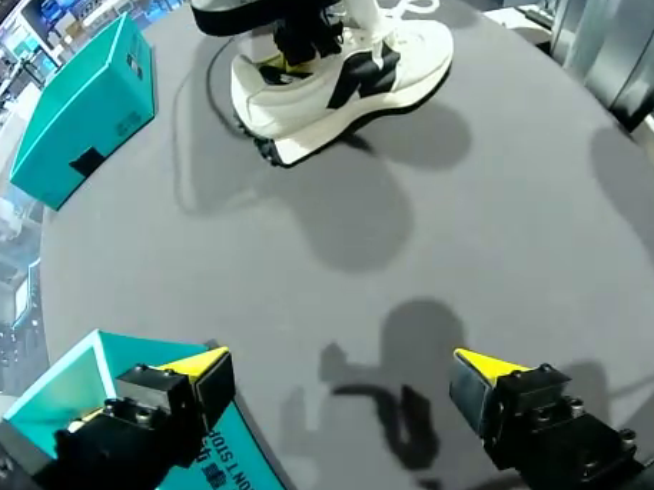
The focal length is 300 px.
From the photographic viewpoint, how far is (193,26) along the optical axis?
1.820 feet

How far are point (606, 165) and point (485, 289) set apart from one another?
0.817 feet

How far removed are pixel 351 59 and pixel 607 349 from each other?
0.390 m

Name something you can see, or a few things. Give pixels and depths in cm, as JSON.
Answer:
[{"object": "shoe", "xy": [354, 67], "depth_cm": 25.9}]

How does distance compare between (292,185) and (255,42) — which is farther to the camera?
(255,42)

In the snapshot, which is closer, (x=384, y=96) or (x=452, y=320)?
(x=452, y=320)

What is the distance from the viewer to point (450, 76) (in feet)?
1.093

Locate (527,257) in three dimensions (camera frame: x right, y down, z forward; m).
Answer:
(0.189, 0.012, 0.242)

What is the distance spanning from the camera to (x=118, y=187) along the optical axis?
15.44 inches

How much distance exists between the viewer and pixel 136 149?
41.3 centimetres

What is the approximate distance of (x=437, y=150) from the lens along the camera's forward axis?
11.76 inches

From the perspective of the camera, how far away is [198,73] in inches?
17.70

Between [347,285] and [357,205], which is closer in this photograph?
[347,285]

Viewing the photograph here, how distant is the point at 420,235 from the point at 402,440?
0.620 feet

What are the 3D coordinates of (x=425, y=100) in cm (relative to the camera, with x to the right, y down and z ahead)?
(11.6, -17.7, 32.4)

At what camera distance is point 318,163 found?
1.056 ft

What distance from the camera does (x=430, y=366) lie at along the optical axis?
23.2 cm

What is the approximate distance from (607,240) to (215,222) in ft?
1.442
